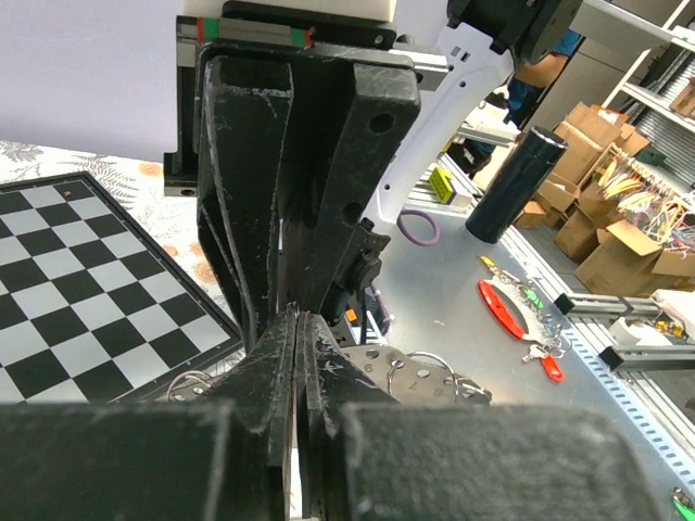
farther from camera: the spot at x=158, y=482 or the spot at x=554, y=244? The spot at x=554, y=244
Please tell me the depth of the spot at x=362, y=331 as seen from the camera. Around 54.9 cm
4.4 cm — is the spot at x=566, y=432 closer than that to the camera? Yes
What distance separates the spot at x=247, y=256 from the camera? Around 14.9 cm
